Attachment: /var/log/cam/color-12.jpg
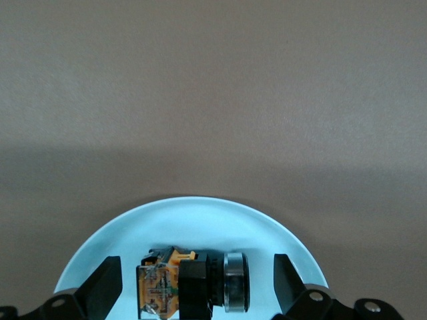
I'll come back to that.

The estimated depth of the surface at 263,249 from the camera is 180 millimeters.
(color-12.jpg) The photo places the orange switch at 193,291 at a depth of 150 millimeters.
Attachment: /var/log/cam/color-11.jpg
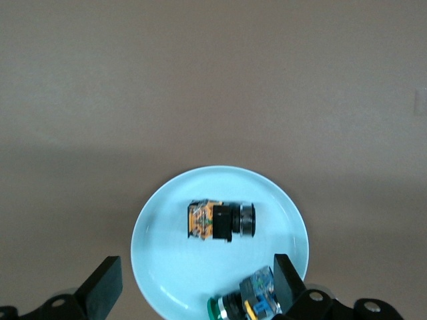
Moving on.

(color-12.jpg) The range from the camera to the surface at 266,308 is 184 millimeters.
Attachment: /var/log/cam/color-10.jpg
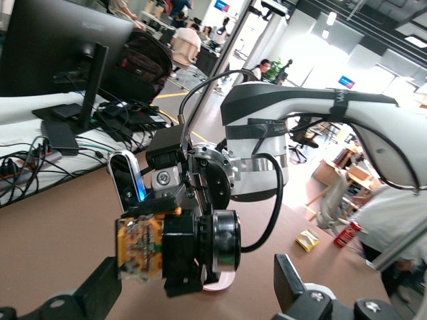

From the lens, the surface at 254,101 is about 364 millimeters away.
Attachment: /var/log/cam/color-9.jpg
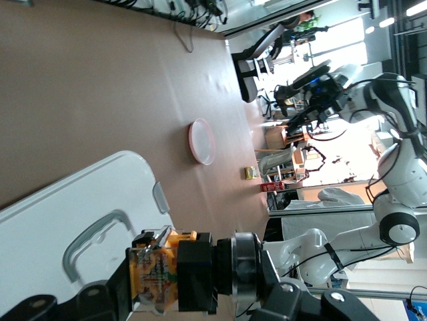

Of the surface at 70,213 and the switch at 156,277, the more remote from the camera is the surface at 70,213.
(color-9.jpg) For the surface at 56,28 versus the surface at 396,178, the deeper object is the surface at 396,178.
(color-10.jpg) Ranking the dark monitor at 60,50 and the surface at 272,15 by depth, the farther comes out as the surface at 272,15.
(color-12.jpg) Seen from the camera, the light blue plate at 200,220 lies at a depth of 177 millimeters.
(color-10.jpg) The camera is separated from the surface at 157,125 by 1272 millimeters.
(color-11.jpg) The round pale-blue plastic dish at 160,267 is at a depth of 285 millimeters.
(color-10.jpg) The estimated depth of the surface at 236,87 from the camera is 391 millimeters.
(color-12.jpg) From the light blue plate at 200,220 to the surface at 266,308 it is 81 millimeters.
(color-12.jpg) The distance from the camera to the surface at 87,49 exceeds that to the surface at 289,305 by 55 millimeters.
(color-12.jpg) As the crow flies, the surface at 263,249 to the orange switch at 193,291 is 57 millimeters.
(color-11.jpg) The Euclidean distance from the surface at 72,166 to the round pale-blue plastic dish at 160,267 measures 147 millimeters.
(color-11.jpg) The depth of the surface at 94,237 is 287 millimeters.
